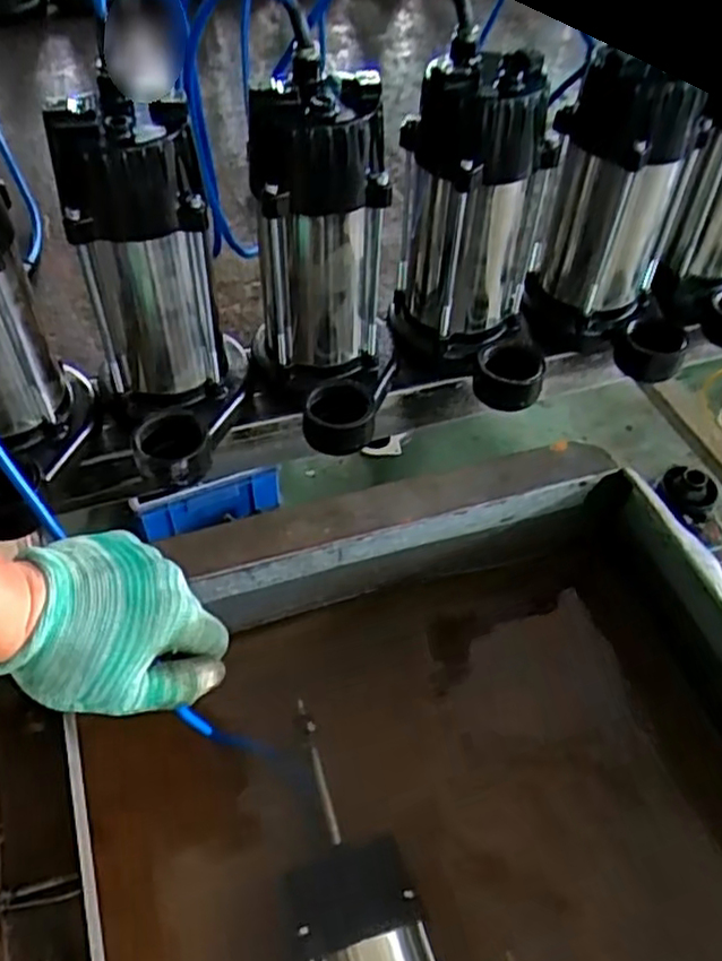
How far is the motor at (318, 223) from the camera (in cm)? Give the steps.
Edges: (318, 51), (318, 449)
Physical span ≈ 29.3 cm
Apparent span = 449 - 51 = 398 px
Focal length ≈ 760 px
Distance = focal length × physical span / apparent span = 760 × 29.3 / 398 = 55.9 cm
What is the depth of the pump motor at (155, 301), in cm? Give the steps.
Edges: (100, 71), (196, 479)
Physical span ≈ 29.3 cm
Apparent span = √((196 - 100)² + (479 - 71)²) = 419 px
Distance = focal length × physical span / apparent span = 760 × 29.3 / 419 = 53.1 cm
